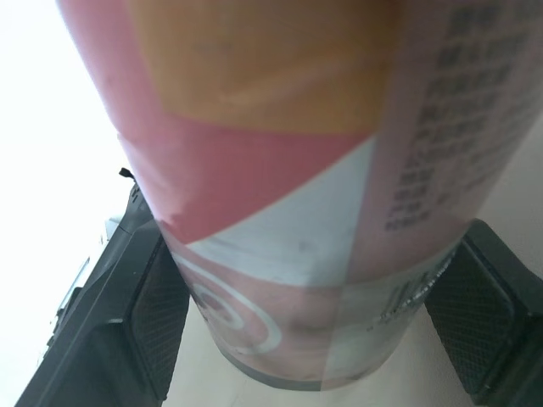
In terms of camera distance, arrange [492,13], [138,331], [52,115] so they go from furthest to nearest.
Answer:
[52,115] > [138,331] > [492,13]

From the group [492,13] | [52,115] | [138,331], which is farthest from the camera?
[52,115]

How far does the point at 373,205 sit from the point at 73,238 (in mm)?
513

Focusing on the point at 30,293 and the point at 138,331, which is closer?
the point at 138,331

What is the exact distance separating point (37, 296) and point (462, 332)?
55.5cm

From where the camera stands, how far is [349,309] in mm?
57

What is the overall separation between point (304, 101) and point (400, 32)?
0.013m

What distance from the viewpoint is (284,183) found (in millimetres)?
49

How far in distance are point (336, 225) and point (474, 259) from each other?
0.099 ft

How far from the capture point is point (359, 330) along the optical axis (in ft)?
0.198

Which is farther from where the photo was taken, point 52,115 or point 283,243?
point 52,115

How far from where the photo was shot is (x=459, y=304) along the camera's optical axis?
6.6 cm

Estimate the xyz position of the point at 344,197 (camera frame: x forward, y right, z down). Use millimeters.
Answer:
(50, 11, -1)

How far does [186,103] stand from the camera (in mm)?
45

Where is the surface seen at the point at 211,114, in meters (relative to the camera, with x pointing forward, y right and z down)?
(0.044, -0.008, -0.012)

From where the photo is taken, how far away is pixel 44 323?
1.572 feet

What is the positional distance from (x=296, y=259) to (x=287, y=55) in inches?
1.32

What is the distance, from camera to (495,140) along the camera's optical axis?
5.0 cm

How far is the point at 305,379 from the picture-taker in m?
0.069

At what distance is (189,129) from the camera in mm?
47

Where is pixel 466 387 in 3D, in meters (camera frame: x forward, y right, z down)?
(0.065, 0.038, 0.036)
